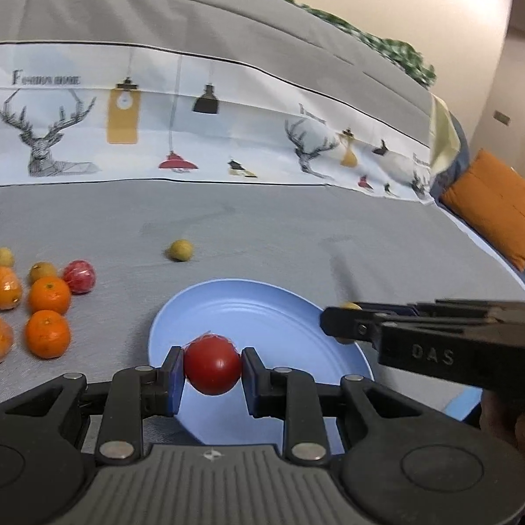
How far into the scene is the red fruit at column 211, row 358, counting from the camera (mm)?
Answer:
137 mm.
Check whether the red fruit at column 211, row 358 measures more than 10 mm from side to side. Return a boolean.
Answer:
True
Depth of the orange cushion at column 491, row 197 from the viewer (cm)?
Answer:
104.1 cm.
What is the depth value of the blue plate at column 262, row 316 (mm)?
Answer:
324 mm.
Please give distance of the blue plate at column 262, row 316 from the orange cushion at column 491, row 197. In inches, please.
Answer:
56.5 in.
